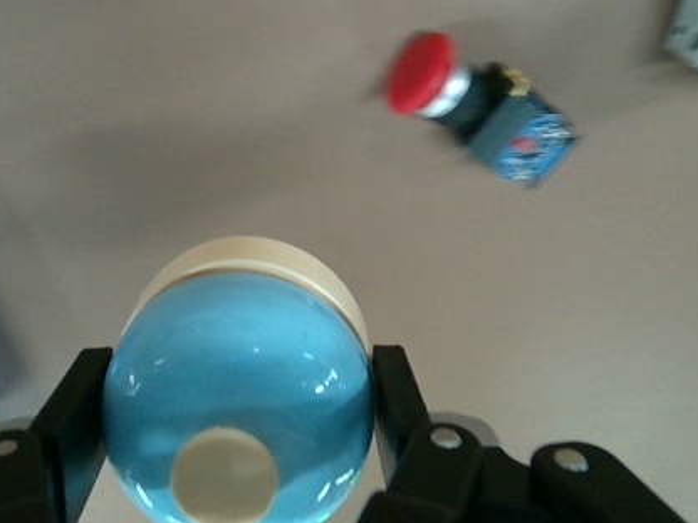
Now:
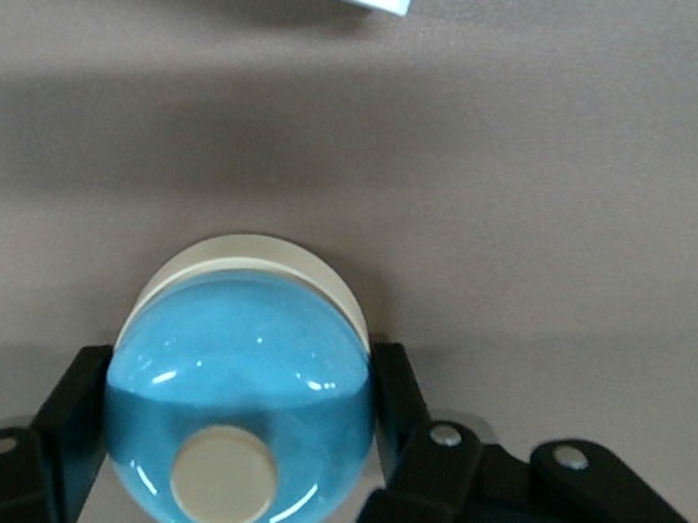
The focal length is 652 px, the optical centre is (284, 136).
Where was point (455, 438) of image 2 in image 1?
on the gripper
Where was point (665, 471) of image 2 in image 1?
out of view
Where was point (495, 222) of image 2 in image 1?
out of view
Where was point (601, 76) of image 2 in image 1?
out of view
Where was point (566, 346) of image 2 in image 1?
out of view
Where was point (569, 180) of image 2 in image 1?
out of view
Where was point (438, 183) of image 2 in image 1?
out of view
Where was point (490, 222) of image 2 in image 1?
out of view
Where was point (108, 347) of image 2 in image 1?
on the gripper
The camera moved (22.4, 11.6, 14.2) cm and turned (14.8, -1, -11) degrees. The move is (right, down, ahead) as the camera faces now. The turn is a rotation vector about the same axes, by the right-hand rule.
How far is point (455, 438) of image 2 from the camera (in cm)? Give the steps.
Same point in image 1: it moves with the camera, so can't triangulate
Estimated depth ≈ 11.1 cm
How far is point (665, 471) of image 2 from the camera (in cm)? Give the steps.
Same point in image 1: out of view, so can't triangulate
Estimated depth ≈ 16.0 cm
